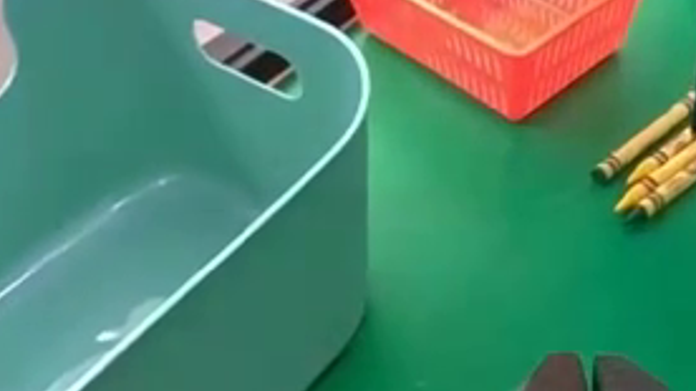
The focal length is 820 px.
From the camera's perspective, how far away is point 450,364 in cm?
33.4

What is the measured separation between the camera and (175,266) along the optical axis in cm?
39.2

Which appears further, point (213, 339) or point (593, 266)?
point (593, 266)

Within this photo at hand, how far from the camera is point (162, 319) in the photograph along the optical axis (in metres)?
0.224

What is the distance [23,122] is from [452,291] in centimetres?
19.6

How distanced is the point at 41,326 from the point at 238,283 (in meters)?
0.171

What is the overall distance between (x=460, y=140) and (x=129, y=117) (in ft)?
0.513

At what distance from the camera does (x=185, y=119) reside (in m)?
0.398

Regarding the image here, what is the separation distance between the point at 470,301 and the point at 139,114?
17.4 centimetres

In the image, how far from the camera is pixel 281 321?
0.924 feet

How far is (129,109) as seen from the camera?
1.310 ft

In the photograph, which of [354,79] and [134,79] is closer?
[354,79]

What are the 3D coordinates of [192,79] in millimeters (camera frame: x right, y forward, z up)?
(-64, 377, 49)

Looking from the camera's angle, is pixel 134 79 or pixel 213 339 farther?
pixel 134 79

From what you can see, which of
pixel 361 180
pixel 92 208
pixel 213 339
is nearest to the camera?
pixel 213 339

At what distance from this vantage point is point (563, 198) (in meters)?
0.383

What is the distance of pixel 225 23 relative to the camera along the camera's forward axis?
1.107 ft

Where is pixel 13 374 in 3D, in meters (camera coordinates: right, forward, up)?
(-0.135, 0.368, -0.075)

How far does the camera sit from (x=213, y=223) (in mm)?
406

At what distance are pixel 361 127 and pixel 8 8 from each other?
17.8cm

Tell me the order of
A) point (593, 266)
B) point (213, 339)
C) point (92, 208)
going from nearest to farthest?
point (213, 339)
point (593, 266)
point (92, 208)

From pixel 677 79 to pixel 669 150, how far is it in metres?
0.063

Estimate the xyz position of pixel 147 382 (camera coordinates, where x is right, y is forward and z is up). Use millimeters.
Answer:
(-53, 235, -51)
